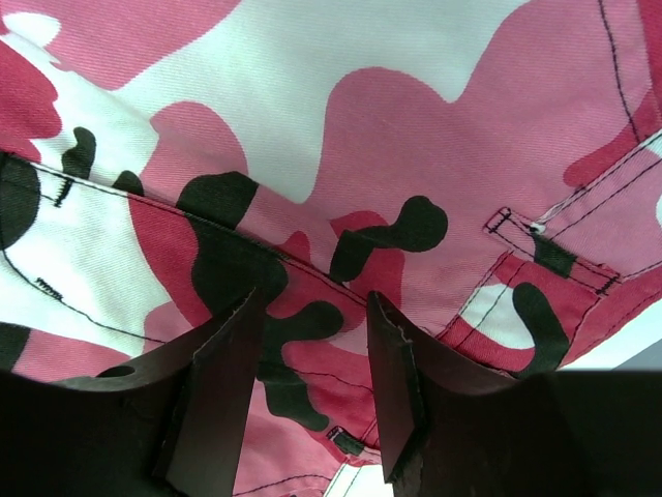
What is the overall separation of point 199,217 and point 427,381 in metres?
0.10

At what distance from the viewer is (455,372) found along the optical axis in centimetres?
7.5

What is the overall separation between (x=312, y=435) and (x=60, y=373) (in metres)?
0.11

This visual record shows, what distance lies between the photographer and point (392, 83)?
113 millimetres

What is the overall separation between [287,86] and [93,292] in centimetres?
9.3

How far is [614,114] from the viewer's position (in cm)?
11.8

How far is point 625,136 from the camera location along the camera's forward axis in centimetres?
12.1

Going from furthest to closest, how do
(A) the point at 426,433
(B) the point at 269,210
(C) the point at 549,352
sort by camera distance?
(C) the point at 549,352 > (B) the point at 269,210 > (A) the point at 426,433

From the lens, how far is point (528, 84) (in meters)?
0.11

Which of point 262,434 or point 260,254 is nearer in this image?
point 260,254

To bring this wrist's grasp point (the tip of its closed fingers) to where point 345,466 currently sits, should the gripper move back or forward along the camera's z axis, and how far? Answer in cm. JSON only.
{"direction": "forward", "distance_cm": 5.5}

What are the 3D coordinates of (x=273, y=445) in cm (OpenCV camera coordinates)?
(-2.8, 9.3, 19.7)

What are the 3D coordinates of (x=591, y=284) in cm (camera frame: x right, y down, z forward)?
(10.0, 1.1, 15.4)

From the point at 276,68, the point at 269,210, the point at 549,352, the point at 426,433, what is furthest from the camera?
the point at 549,352

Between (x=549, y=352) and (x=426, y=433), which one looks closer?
(x=426, y=433)

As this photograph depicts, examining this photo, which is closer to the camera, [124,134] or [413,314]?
[124,134]

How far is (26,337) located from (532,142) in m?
0.19

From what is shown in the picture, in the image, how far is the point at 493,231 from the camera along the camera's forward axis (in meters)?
0.14

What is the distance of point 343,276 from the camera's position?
154mm

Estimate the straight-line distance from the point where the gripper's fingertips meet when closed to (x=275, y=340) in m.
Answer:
0.03

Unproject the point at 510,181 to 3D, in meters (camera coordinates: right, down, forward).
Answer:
(0.058, -0.024, 0.131)

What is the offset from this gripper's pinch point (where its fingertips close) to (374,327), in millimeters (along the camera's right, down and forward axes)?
(19, 5, -29)

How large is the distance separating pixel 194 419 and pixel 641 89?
142mm

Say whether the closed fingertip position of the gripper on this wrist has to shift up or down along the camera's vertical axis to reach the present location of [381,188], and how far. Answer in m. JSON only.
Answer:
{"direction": "up", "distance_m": 0.038}

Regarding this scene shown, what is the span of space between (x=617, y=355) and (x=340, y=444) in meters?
0.14

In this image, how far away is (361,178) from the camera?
0.13 meters

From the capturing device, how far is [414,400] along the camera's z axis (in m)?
0.07
